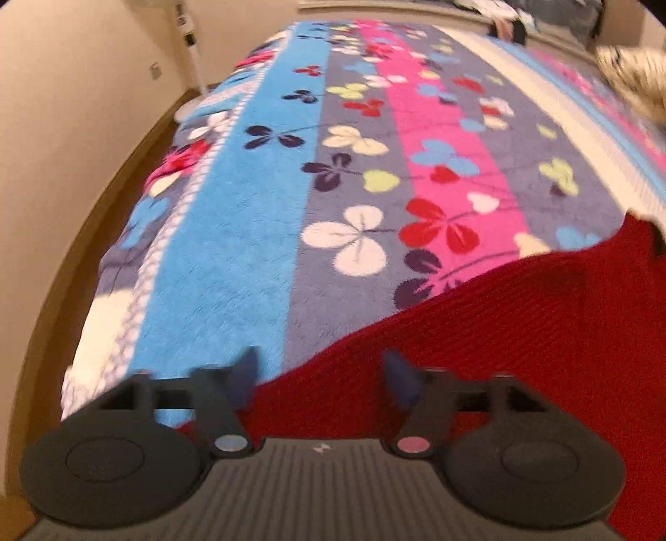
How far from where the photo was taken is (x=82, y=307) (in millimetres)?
807

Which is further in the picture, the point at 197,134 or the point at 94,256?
the point at 94,256

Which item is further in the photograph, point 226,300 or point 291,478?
point 226,300

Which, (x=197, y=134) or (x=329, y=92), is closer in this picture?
(x=197, y=134)

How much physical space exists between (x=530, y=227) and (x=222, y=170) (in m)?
0.31

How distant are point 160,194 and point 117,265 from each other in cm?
9.4

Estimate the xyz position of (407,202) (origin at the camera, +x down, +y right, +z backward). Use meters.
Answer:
(-0.067, 0.074, -0.264)

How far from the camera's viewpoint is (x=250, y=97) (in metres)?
0.40

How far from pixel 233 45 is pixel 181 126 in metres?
1.39

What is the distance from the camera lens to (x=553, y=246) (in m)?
0.23

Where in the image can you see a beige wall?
(63, 104)

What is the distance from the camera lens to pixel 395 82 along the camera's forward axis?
438 millimetres

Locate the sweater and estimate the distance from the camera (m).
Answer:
(520, 341), 0.164 m

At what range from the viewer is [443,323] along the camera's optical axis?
0.17m

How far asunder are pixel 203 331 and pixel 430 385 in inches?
6.18

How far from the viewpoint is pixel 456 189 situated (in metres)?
0.27

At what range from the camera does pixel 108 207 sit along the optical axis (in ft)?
3.41

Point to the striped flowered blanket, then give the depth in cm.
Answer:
(333, 167), 29.6 cm

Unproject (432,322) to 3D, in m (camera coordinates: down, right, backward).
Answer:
(0.026, 0.064, -0.175)

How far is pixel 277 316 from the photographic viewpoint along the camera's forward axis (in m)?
0.20
